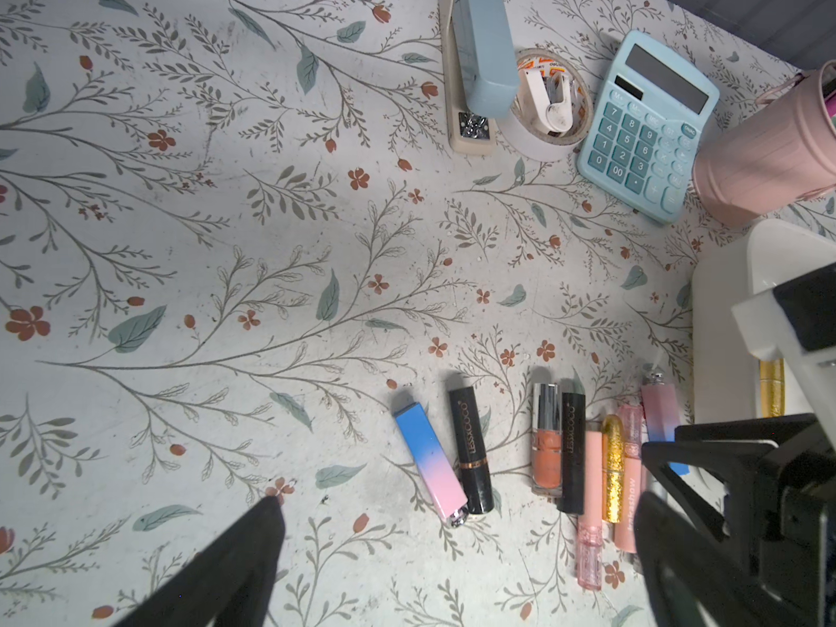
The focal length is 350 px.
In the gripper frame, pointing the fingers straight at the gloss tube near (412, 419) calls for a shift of 1 inch to the left and 3 inches down.
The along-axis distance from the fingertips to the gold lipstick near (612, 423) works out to 6 inches.
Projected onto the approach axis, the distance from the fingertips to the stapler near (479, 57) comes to 9 inches.
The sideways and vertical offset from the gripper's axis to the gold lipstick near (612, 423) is 5 inches to the right and 5 inches down.
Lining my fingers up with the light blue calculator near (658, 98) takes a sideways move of 8 inches to the right.
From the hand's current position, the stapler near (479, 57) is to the right.
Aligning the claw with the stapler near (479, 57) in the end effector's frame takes 1 inch to the right and 5 inches up.
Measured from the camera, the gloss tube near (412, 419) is 9 inches away.
